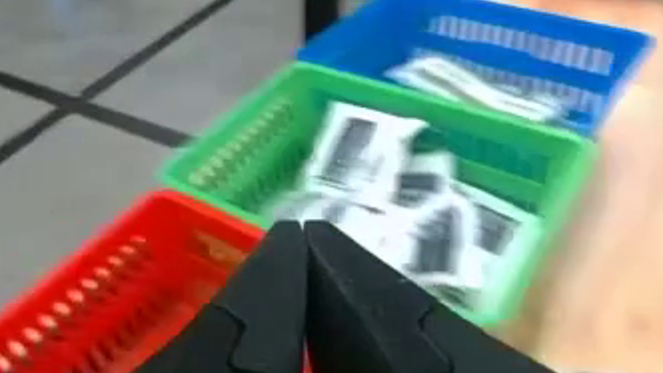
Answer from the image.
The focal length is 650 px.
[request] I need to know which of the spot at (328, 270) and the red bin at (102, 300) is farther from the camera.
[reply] the red bin at (102, 300)
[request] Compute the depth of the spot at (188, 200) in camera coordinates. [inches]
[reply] 10.3 inches
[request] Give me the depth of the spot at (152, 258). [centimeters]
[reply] 26.6 centimeters
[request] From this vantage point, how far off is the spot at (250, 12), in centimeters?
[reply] 252.3 centimeters
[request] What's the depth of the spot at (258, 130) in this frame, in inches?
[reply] 12.7 inches
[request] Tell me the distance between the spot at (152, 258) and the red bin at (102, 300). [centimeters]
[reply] 2.7 centimeters
